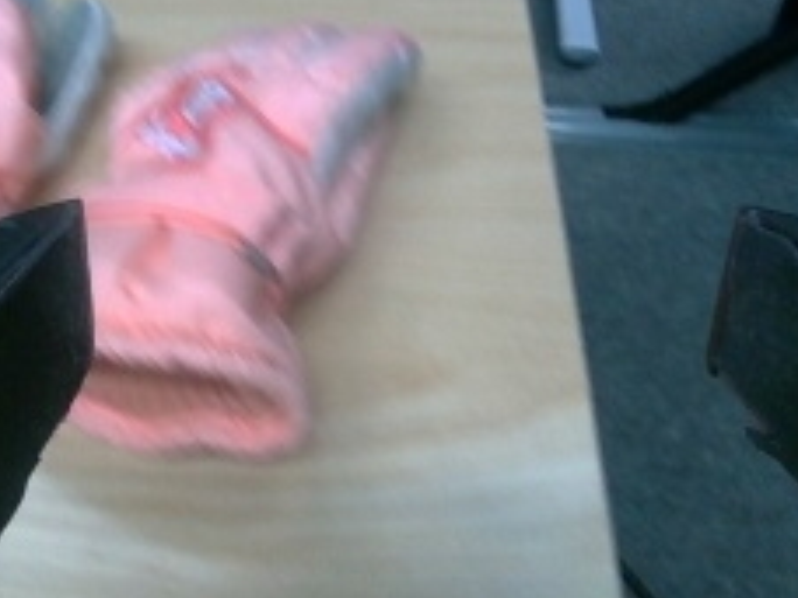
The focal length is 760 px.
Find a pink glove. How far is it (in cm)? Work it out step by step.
Location: (250, 131)
Edges: (93, 188), (338, 263)
Size in the image = √((338 - 93)² + (263 - 188)²) = 256 px
Physical size ≈ 7.8 cm
Distance = focal length × physical size / size in the image = 760 × 7.8 / 256 = 23.2 cm
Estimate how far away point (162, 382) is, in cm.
20.5
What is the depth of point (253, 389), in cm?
19.1
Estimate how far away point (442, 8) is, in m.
0.395
